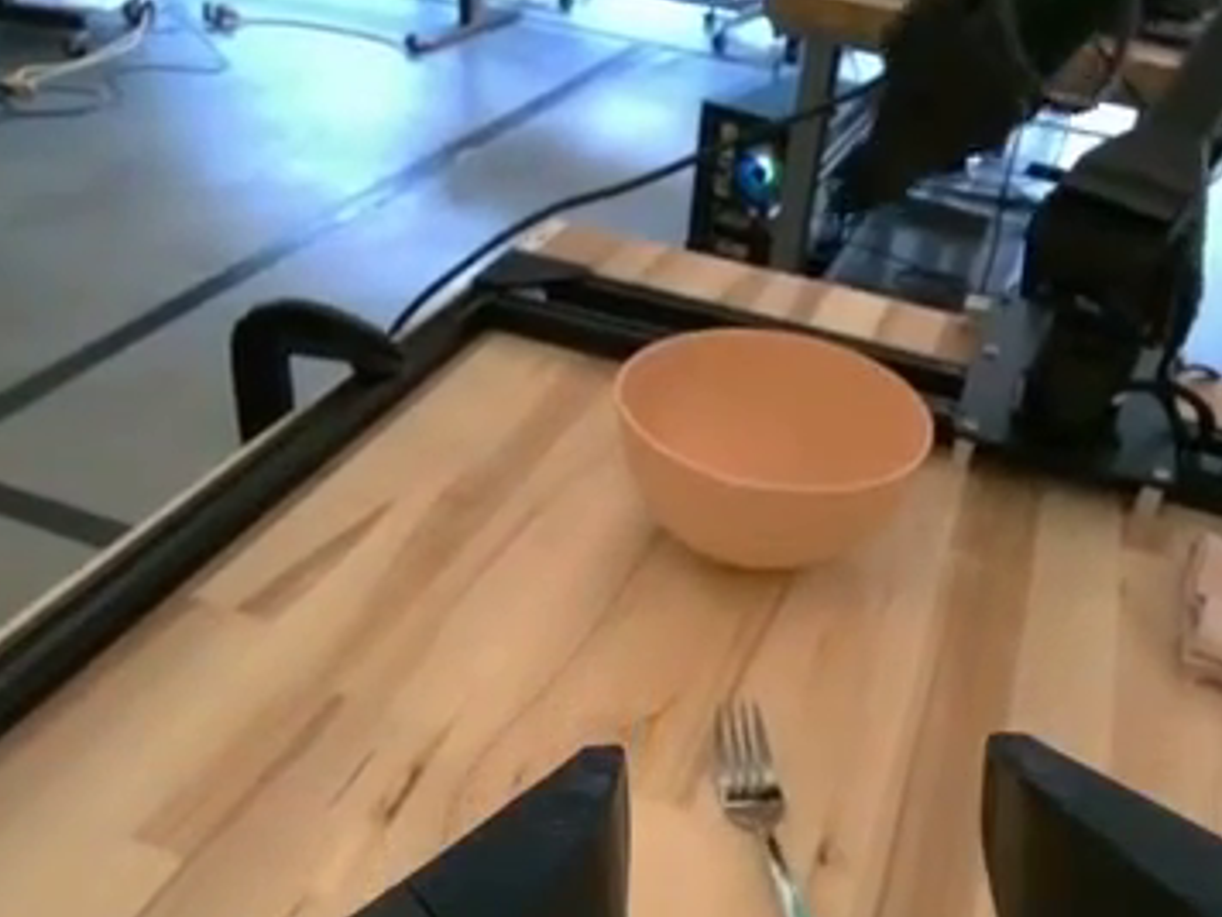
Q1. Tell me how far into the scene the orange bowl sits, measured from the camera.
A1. I'd estimate 58.5 centimetres.

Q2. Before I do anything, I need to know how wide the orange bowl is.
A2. roughly 14.3 centimetres

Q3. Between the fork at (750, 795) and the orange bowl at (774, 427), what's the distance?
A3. Around 22.8 centimetres.

